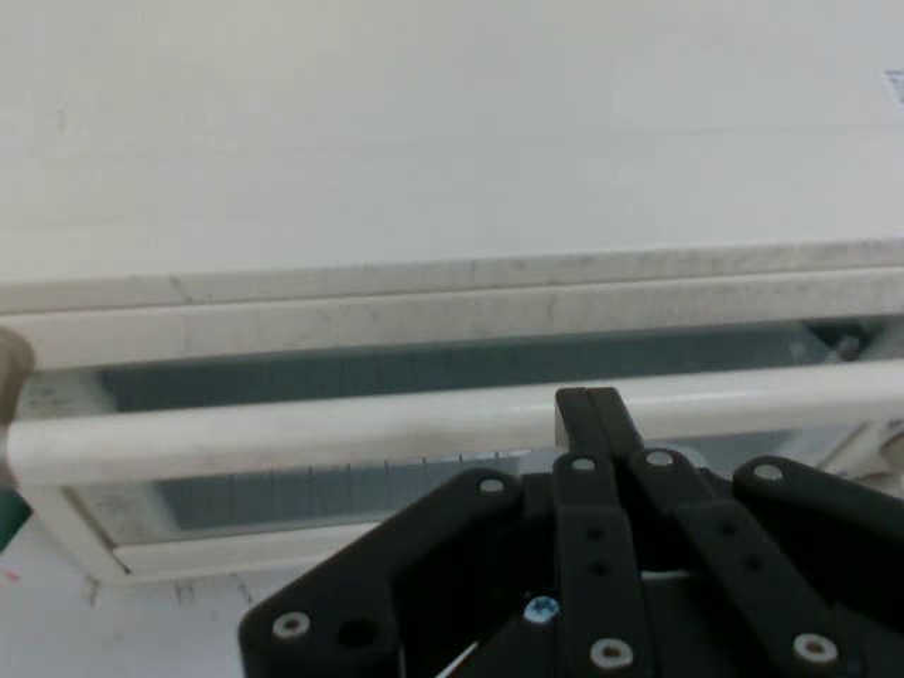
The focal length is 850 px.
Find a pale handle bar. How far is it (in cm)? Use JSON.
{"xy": [355, 425], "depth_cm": 25.7}
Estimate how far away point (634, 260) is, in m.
0.279
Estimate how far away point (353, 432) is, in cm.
25.7
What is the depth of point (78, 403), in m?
0.326
